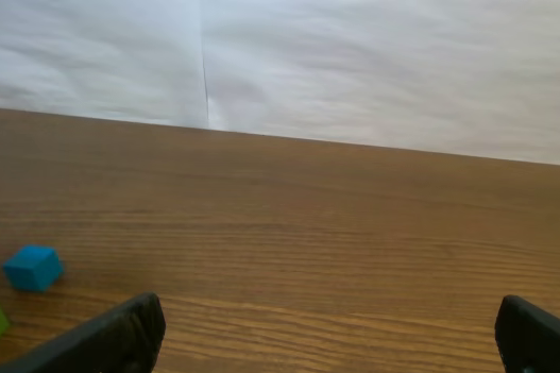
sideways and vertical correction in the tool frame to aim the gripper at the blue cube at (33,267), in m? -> left by 0.252 / down by 0.118
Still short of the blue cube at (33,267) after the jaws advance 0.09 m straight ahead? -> yes
